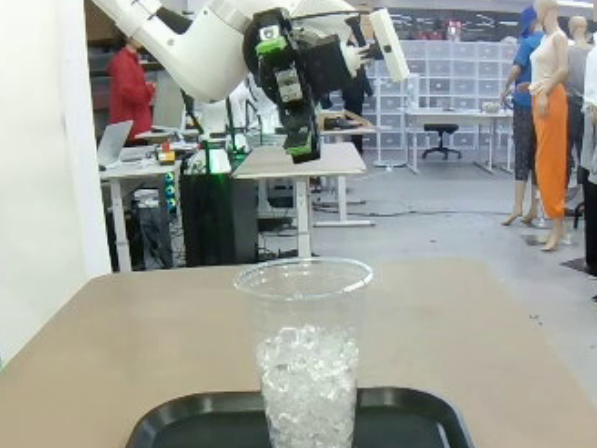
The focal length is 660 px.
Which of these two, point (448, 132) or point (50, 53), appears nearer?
point (50, 53)

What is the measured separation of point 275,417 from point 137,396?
212 millimetres

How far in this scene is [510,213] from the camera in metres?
4.857

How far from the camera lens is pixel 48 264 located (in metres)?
1.888

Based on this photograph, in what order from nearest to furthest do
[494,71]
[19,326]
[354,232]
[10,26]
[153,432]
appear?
1. [153,432]
2. [10,26]
3. [19,326]
4. [354,232]
5. [494,71]

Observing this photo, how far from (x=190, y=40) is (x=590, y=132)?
10.294ft

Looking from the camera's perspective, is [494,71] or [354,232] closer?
[354,232]

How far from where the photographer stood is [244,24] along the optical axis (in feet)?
2.512

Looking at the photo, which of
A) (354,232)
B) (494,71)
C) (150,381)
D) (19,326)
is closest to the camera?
(150,381)

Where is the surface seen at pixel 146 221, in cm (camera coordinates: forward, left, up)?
(363.3, 84.2, 2.7)

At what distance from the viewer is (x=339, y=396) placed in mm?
412

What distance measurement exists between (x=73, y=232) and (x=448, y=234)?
313.4cm

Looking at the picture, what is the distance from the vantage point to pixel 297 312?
0.397 m

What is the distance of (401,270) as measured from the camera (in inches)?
35.59

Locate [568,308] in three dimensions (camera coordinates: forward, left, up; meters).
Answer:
(3.125, -1.356, -0.393)

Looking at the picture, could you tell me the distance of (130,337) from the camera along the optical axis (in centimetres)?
72.5

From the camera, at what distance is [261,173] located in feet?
9.339

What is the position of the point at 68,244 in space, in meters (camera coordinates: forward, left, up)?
(1.878, 0.676, -0.050)

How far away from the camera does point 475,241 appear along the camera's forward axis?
14.276 ft

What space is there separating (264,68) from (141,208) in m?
3.102

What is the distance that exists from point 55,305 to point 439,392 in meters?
1.621

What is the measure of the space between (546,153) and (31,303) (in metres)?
3.273

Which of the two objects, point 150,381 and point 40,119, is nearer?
point 150,381
